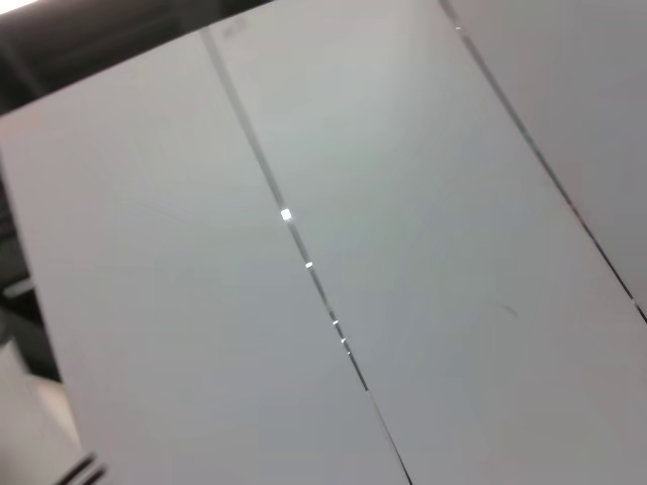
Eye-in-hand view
What's the distance from my viewpoint to the spot at pixel (233, 122)?
[1] 546.3 centimeters
[2] 175.3 centimeters
[3] 309.4 centimeters
[4] 99.3 centimeters
-> [4] 99.3 centimeters
Checking: how far is the spot at pixel (10, 176) from my camera right now?
[1] 97.9 centimeters
[2] 175.2 centimeters
-> [1] 97.9 centimeters
Estimate the camera's range to the spot at pixel (263, 311).
[1] 43.2 centimeters
[2] 88.9 centimeters
-> [2] 88.9 centimeters
How far off is the spot at pixel (405, 255) from whoever took this picture?
[1] 34.3 centimeters
[2] 91.0 centimeters
[3] 55.9 centimeters
-> [2] 91.0 centimeters
Could you work out the distance between the spot at pixel (109, 299) and the spot at pixel (405, 255)?
[1] 327.3 centimeters
[2] 44.1 centimeters
[3] 167.8 centimeters
[4] 86.1 centimeters
-> [2] 44.1 centimeters
Give the depth of the spot at pixel (86, 184) relative to the camera.
[1] 44.8 centimeters
[2] 20.7 centimeters
[3] 9.6 centimeters
[4] 96.8 centimeters
-> [4] 96.8 centimeters
Give an estimate of the distance between the spot at pixel (10, 176) and the spot at pixel (233, 122).
[1] 17.7 centimeters
[2] 51.4 centimeters
[3] 25.3 centimeters
[4] 36.0 centimeters
-> [4] 36.0 centimeters
Give me the range from the camera to the spot at pixel (109, 299).
[1] 90.5 centimeters
[2] 127.1 centimeters
-> [1] 90.5 centimeters
